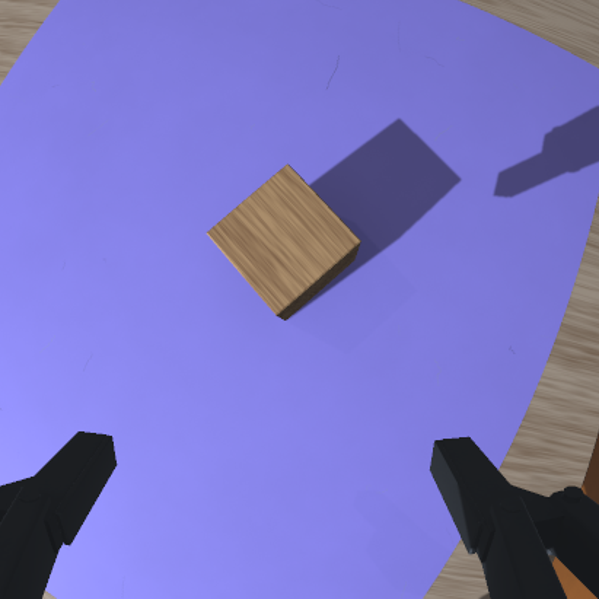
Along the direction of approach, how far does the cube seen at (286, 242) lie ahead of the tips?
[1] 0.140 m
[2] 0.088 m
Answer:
2
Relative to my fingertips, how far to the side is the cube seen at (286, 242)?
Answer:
Right: 0.003 m
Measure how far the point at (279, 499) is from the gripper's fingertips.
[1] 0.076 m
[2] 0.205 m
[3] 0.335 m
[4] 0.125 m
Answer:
4
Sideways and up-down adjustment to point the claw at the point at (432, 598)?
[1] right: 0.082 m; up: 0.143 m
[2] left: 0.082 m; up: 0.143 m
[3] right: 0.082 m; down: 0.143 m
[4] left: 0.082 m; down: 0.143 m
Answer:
3
